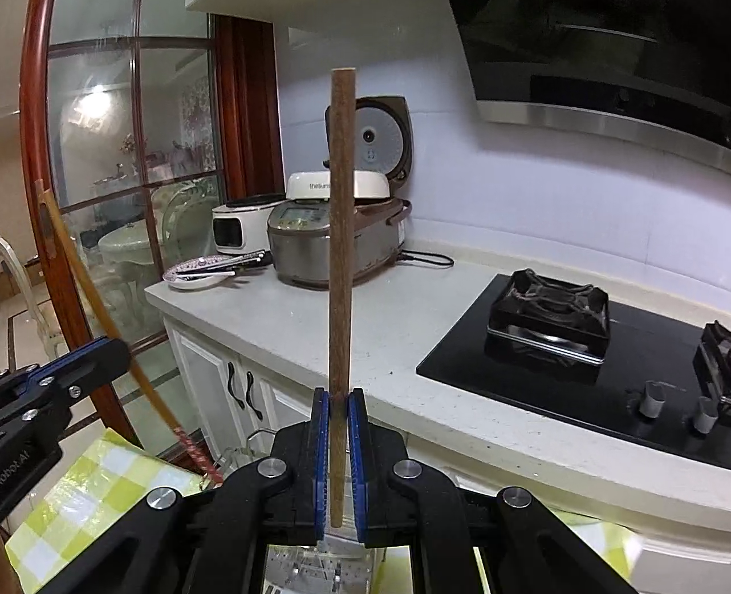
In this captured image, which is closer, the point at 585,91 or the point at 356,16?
the point at 585,91

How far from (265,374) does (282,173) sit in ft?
2.688

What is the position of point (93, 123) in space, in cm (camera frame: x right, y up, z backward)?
(-75.6, 51.3, -68.6)

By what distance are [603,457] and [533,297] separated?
0.305m

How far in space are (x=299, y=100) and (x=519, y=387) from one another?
3.521ft

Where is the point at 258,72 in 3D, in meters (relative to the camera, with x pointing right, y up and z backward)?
(-0.357, 0.802, -1.019)

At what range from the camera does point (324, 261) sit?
0.727 m

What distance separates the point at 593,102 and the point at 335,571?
2.700ft

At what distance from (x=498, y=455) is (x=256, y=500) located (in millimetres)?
363

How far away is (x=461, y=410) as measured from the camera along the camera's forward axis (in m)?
0.403

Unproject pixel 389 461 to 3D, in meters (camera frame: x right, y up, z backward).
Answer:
(0.007, -0.042, -0.084)

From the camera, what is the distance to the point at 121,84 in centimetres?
71.6

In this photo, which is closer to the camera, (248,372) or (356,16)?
(248,372)

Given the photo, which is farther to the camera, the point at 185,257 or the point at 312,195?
the point at 185,257

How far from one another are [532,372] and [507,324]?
0.103m

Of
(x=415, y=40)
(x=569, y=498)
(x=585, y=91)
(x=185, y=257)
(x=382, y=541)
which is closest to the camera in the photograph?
(x=382, y=541)

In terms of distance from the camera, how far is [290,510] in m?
0.065

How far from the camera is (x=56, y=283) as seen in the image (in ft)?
2.228

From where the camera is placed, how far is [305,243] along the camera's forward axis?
2.349 feet

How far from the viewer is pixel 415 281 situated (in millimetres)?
787

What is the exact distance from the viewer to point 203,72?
95.1 cm

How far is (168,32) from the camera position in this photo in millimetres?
775

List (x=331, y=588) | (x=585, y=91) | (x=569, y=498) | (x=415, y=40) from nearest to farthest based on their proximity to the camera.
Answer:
(x=331, y=588) → (x=569, y=498) → (x=585, y=91) → (x=415, y=40)
